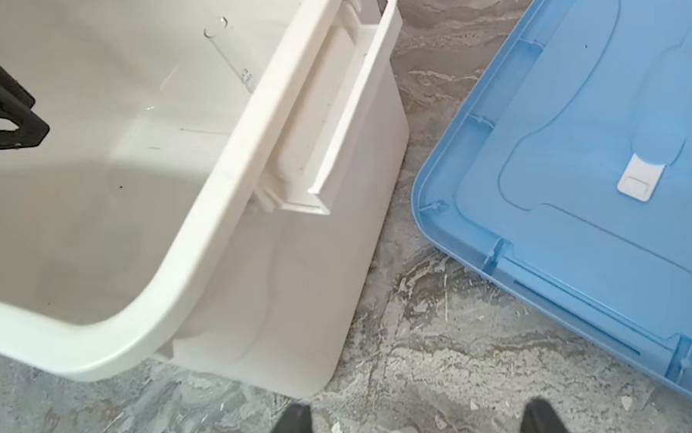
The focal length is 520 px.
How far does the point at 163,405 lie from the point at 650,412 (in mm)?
281

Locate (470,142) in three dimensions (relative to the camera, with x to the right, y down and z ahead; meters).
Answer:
(0.086, -0.049, 0.347)

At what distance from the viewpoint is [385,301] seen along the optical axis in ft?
1.09

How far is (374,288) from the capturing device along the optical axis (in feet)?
1.11

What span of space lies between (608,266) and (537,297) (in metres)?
0.04

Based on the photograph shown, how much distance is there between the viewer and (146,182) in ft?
1.51

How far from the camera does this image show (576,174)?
0.31m

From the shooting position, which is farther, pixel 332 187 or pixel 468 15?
pixel 468 15

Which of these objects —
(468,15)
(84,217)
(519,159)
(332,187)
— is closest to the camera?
(332,187)

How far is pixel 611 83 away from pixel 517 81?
6.4 centimetres

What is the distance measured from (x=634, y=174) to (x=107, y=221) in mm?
400

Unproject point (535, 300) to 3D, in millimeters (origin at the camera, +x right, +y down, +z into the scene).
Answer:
(106, 43, 286)

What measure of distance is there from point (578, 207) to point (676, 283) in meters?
0.06

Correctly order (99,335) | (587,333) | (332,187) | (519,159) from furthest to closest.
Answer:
(519,159)
(587,333)
(332,187)
(99,335)

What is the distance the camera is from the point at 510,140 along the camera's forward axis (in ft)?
1.10

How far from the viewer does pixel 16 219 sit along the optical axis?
0.44m

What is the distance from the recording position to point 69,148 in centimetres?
46.2

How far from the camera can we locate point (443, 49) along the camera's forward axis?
405mm

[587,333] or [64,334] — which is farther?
[587,333]

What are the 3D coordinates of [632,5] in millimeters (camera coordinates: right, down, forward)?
(214, -147, 345)

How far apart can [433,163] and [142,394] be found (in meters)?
0.23

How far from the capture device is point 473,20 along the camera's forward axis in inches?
16.02

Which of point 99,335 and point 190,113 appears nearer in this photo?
point 99,335
